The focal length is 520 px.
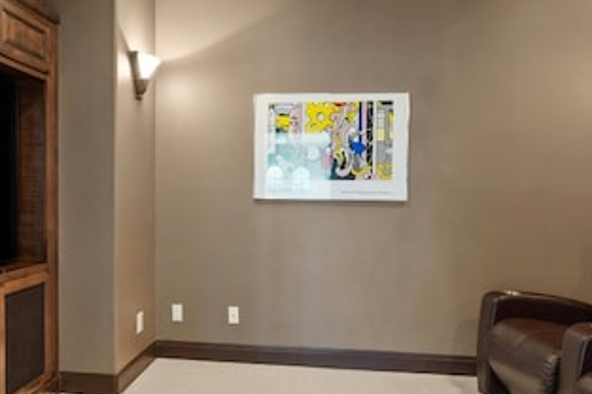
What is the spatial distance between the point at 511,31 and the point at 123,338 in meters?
3.19

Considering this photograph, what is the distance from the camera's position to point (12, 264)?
8.95 ft

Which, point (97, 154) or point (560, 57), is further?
point (560, 57)

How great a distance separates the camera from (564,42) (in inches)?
141

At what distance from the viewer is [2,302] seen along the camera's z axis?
96.4 inches

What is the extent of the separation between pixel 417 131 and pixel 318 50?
2.87 feet

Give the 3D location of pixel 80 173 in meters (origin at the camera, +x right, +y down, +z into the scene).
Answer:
(-1.30, -0.14, 2.96)

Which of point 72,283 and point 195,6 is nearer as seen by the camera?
point 72,283

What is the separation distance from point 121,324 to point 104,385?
0.36 metres

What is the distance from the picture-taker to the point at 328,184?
11.9ft

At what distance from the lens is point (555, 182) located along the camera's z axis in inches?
141

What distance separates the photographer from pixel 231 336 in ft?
12.0

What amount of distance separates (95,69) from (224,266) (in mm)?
1587

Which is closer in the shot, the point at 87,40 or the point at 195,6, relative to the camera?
the point at 87,40

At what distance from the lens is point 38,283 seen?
278 centimetres

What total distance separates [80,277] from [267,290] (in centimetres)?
130

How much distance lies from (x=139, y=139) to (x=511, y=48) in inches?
99.5

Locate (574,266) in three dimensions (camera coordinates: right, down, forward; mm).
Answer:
(1755, 449, 3583)

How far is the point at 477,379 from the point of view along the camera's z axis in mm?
3415

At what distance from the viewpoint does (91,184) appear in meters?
2.96

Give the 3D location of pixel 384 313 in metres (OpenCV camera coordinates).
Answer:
(0.58, 0.80, 3.63)
